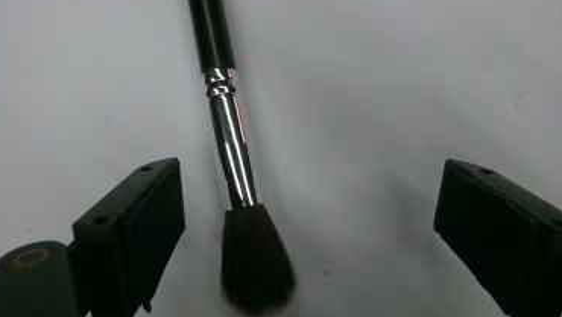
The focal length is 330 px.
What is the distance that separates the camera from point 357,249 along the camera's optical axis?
0.365 feet

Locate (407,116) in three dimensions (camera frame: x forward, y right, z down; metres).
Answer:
(0.115, 0.044, -0.015)

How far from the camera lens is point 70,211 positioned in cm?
11.8

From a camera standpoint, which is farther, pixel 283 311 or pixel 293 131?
pixel 293 131

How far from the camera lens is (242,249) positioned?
0.097 meters

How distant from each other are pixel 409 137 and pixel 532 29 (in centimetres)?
5.8

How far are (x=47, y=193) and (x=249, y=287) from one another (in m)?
0.084

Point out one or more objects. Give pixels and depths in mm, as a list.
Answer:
- makeup brush [236,170]: 104 mm

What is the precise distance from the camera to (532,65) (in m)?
0.115

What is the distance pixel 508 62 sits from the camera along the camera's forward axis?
11.5 cm

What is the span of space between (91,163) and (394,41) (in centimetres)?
11.8

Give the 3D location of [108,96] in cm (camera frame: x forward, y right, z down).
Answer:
(12.2, -6.4, -2.3)

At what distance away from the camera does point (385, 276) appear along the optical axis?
11.0 cm

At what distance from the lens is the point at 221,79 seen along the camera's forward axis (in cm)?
10.8

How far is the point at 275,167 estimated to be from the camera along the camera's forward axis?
11.6cm

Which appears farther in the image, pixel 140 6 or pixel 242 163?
pixel 140 6

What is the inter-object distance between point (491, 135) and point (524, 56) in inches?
1.21

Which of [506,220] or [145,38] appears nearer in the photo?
[506,220]
